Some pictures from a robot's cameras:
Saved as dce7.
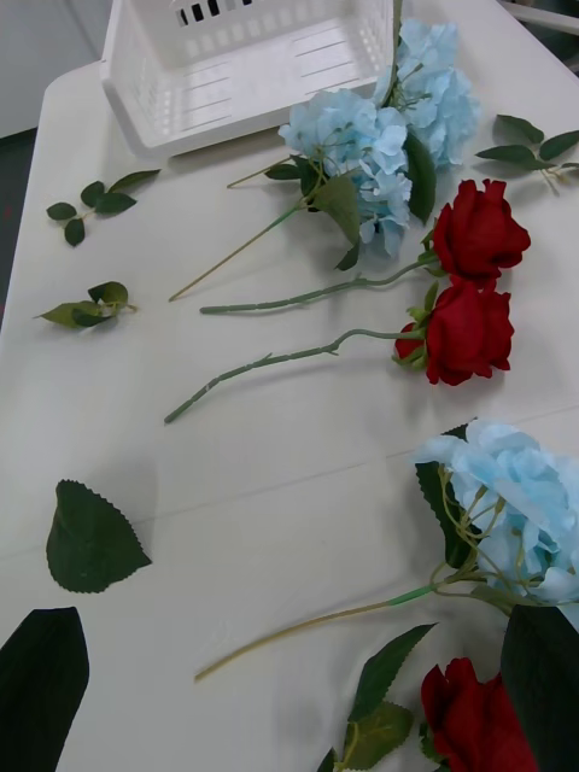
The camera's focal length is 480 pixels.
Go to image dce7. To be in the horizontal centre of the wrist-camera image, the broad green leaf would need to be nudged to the right.
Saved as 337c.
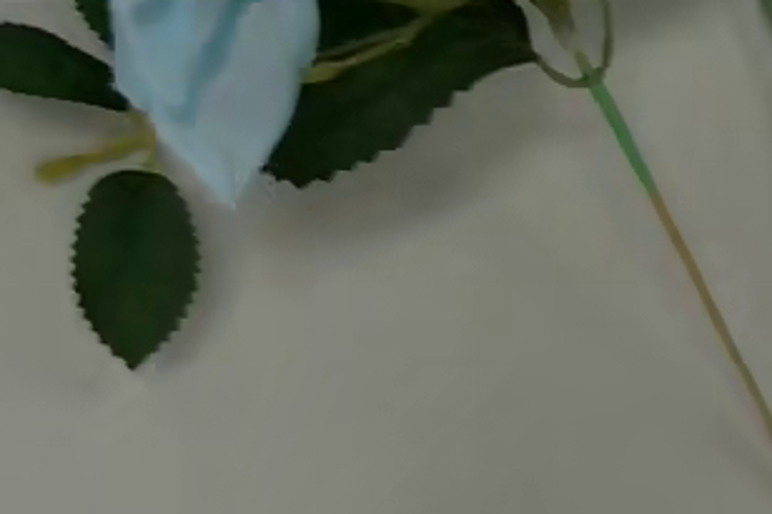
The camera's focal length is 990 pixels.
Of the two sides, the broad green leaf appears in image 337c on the left.
